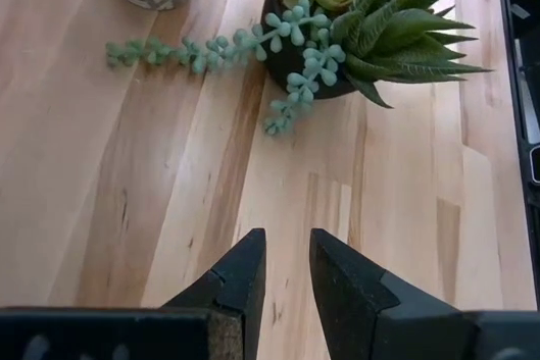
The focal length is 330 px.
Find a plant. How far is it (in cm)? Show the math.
Position in the image: (385, 32)
Edge pixels: (346, 64), (457, 22)
Size in pixels = √((457 − 346)² + (64 − 22)²) = 119 px
Actual size ≈ 6.0 cm
Depth = focal length × actual size / size in pixels = 330 × 6.0 / 119 = 16.6 cm
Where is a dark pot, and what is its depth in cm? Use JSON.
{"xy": [285, 62], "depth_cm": 21.8}
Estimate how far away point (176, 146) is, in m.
0.211
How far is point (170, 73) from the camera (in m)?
0.222
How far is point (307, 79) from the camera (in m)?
0.200
